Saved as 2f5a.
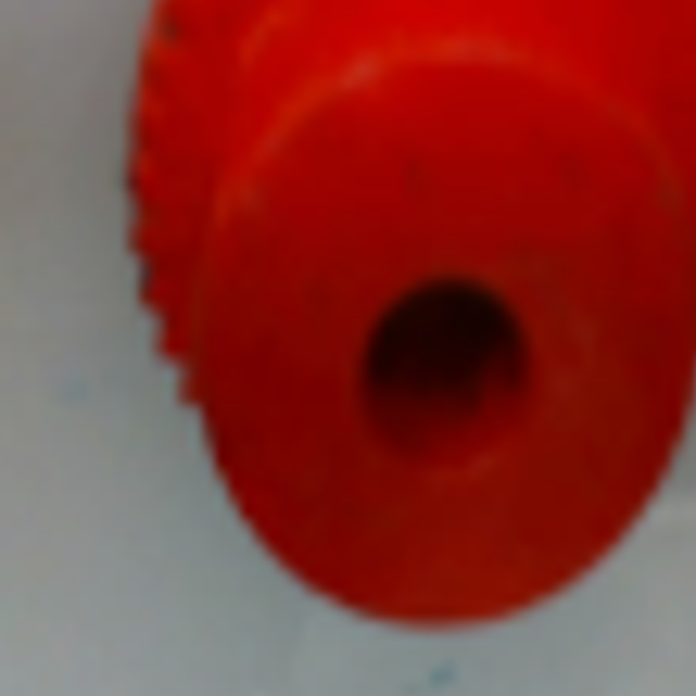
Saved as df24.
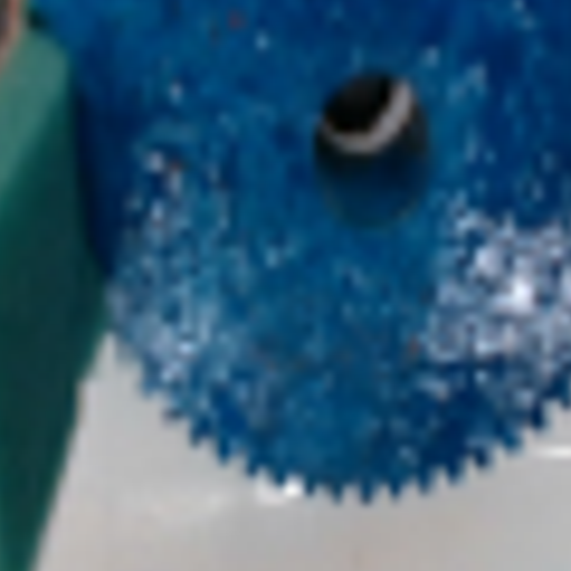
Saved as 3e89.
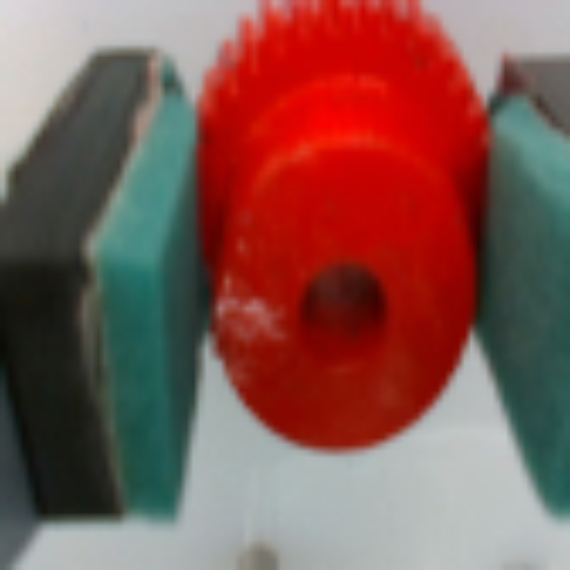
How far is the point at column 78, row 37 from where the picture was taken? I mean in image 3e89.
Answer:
I'd say 21.3 centimetres.
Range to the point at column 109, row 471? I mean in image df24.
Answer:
Roughly 37.2 centimetres.
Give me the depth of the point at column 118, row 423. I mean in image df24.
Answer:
It's roughly 36.5 centimetres from the lens.
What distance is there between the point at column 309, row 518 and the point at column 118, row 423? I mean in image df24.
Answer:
The distance is about 11.4 centimetres.
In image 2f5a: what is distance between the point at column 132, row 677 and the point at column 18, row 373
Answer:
I get 10.2 centimetres.
